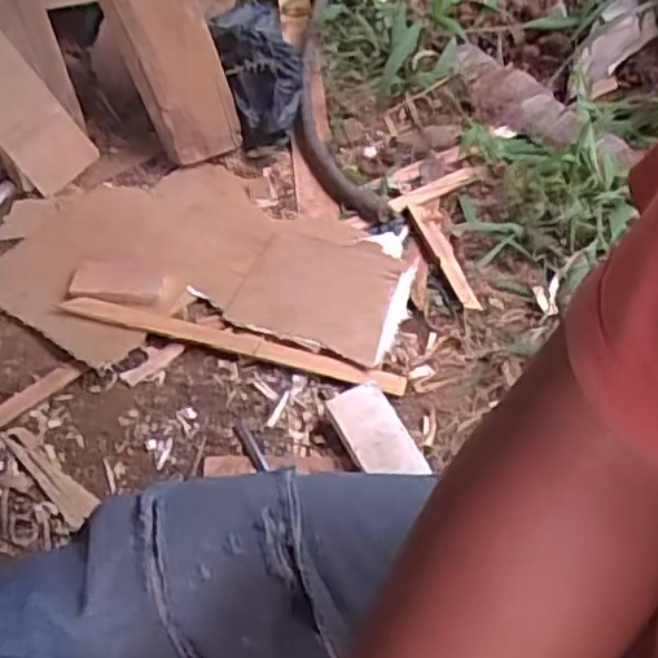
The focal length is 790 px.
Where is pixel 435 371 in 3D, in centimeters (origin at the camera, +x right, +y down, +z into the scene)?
(11.7, 4.5, 87.6)

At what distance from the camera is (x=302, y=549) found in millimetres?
474

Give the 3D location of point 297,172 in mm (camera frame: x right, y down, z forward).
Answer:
(-45, -219, 1101)

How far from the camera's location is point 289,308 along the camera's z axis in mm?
933

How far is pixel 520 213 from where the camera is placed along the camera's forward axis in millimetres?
1002

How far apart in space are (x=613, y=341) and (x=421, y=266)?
0.674m

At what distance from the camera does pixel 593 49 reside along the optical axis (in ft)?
3.774

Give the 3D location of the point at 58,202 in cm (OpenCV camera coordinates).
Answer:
(-36.4, -17.0, 105.4)

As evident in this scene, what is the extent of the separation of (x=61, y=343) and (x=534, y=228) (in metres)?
0.585

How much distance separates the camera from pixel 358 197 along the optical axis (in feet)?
3.501

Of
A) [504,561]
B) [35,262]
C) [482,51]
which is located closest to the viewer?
[504,561]

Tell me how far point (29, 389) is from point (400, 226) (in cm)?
49.0

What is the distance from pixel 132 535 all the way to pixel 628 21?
3.478ft

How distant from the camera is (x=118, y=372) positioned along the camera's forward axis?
0.895m

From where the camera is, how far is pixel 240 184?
1085 millimetres

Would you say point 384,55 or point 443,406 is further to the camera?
point 384,55

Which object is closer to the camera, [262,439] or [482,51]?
[262,439]

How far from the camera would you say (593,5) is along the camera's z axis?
1171 millimetres

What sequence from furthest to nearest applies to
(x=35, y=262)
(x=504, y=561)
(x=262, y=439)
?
(x=35, y=262) → (x=262, y=439) → (x=504, y=561)

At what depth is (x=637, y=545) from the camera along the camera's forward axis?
1.049 feet

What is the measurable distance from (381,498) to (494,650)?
8.02 inches

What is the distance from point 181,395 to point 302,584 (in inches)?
17.46

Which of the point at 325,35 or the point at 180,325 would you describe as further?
the point at 325,35
